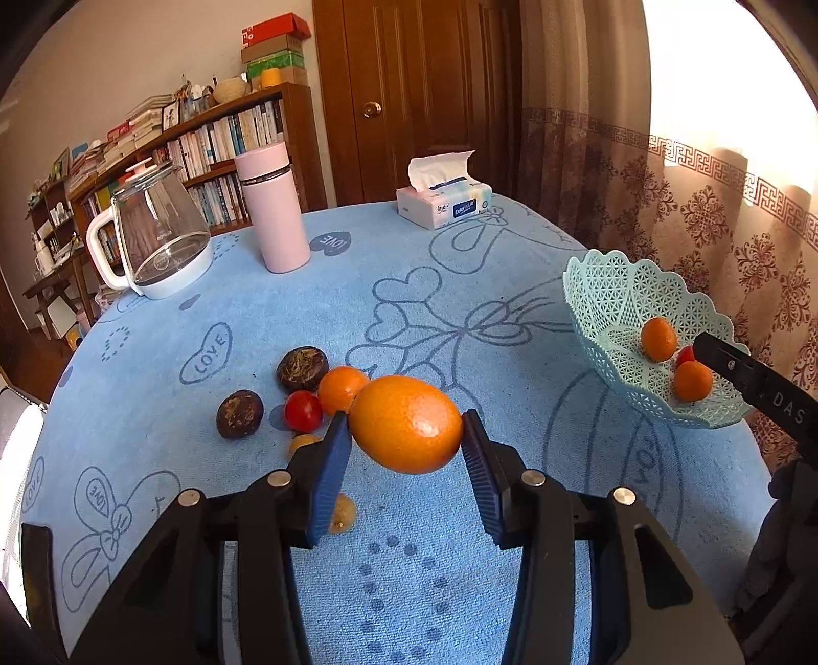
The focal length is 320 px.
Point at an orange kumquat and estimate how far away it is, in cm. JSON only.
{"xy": [407, 425], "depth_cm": 10.1}
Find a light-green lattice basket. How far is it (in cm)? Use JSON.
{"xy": [614, 292], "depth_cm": 27.1}
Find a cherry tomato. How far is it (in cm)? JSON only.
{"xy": [303, 411], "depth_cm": 19.6}
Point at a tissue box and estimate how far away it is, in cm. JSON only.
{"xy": [444, 200], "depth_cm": 41.0}
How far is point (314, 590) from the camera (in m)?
0.124
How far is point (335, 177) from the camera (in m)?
1.207
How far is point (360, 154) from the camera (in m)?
1.141
